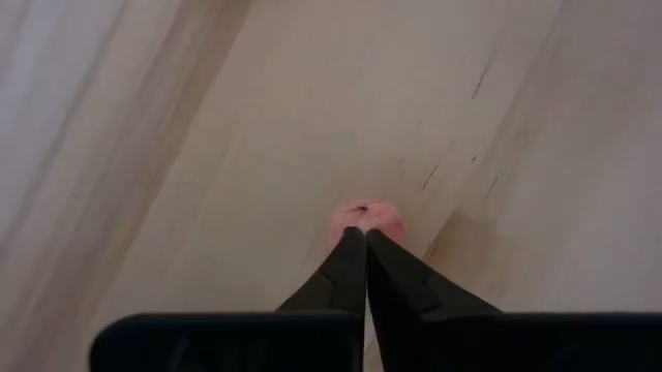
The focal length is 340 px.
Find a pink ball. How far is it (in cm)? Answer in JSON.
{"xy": [368, 215], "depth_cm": 12.1}
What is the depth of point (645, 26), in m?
0.12
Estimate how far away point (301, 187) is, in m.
0.13
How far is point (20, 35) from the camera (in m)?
0.14
